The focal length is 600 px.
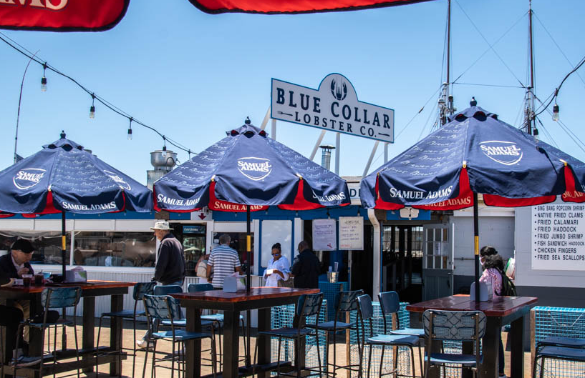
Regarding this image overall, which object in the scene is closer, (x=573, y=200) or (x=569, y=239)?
(x=573, y=200)

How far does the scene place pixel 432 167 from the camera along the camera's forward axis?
5.50 m

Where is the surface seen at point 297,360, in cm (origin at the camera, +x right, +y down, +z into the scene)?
(5, 181, 631)

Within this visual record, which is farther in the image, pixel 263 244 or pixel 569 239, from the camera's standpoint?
pixel 263 244

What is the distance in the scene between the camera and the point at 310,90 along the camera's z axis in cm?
1179

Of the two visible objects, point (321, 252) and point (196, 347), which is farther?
point (321, 252)

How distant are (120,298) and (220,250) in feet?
9.43

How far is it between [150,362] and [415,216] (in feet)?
17.9

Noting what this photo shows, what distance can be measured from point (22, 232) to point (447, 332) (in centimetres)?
1219

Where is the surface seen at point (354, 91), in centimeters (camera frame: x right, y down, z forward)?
(130, -204, 1256)

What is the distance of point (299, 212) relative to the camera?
39.5 ft

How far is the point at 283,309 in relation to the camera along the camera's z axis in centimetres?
847

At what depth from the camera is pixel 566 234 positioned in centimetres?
998

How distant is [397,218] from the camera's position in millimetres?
11845

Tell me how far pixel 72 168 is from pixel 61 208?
2.30 feet

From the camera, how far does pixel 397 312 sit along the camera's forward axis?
7.44m

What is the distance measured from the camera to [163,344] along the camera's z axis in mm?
10350

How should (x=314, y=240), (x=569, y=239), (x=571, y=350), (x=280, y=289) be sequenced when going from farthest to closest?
(x=314, y=240)
(x=569, y=239)
(x=280, y=289)
(x=571, y=350)

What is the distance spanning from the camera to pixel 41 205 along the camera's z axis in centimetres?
691

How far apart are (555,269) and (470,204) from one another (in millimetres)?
4038

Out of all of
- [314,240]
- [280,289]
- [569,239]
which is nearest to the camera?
[280,289]

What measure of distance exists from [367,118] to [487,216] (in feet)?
14.6

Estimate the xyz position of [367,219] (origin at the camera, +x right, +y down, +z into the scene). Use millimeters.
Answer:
(1597, 639, 12718)
